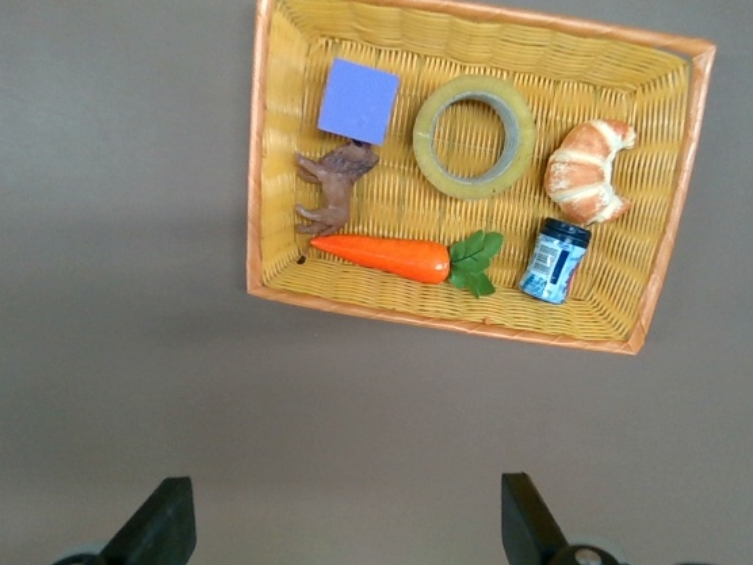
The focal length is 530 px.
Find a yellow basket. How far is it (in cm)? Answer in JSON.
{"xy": [577, 69], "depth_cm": 48.5}
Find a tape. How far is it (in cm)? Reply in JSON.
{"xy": [496, 92], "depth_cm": 46.7}
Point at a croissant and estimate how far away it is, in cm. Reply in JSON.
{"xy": [577, 182], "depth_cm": 48.6}
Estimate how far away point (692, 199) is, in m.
0.53
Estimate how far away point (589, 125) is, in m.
0.49
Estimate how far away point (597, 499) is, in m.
0.62
